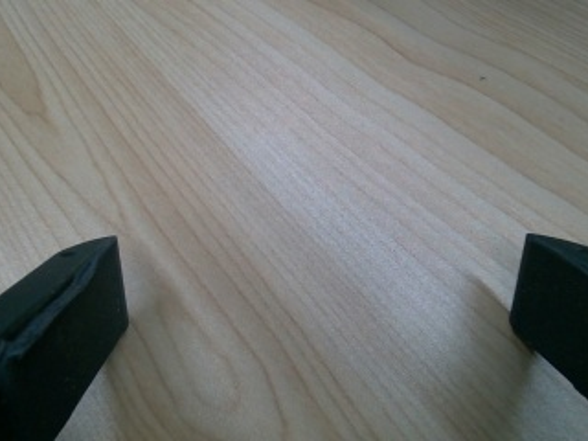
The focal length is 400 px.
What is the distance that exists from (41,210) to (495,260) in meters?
0.141

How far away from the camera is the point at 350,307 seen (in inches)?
4.45

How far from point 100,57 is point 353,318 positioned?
0.459ft

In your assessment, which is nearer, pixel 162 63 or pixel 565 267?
pixel 565 267

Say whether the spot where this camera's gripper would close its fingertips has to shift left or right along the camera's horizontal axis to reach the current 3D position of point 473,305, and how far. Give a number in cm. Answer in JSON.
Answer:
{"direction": "right", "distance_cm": 4.6}

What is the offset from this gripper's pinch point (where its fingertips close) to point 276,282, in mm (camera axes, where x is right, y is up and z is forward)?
(-10, -11, 3)

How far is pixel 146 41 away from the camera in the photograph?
162 millimetres

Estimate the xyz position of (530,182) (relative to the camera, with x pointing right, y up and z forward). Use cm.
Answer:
(7.7, 1.2, 13.3)

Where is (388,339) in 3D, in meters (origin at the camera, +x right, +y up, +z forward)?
(0.026, -0.032, 0.110)

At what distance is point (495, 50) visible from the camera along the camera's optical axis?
0.162 m

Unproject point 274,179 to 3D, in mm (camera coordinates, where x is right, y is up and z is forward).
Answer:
(-6, 14, 131)

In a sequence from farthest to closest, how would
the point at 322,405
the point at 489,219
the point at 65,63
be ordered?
the point at 65,63 > the point at 489,219 > the point at 322,405

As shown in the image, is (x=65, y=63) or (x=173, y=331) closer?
(x=173, y=331)

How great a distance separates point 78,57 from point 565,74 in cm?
19.2

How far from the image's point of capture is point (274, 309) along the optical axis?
0.112 metres

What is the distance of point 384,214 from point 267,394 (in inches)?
2.50

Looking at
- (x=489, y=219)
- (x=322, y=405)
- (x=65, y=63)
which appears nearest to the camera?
(x=322, y=405)

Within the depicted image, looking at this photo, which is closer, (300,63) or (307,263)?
(307,263)

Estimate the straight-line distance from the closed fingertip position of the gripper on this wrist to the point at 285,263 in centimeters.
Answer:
1.1

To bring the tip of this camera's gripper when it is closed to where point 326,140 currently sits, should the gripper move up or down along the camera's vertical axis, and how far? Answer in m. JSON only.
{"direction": "up", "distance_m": 0.034}

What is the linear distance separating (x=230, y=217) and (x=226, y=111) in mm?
45

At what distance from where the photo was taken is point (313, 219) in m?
0.125

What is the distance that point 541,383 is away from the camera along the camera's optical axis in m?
0.107

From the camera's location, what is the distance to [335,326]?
0.111 metres

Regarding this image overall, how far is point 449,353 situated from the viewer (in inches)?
4.27

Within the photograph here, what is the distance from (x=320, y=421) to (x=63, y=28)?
7.11 inches

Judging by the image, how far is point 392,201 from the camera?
12.9 centimetres
